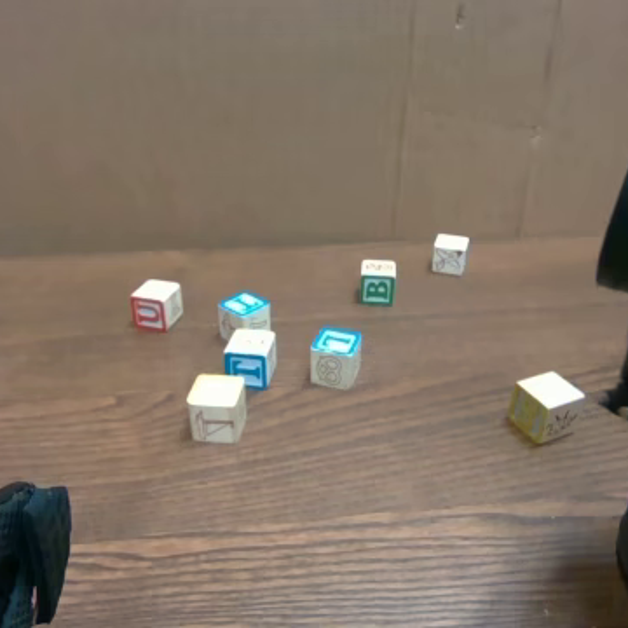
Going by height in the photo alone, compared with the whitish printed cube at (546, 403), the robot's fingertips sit lower.
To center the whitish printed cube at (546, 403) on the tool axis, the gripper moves 13.7 centimeters right and 12.6 centimeters down.
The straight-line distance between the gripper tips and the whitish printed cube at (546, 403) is 28.3 centimeters.
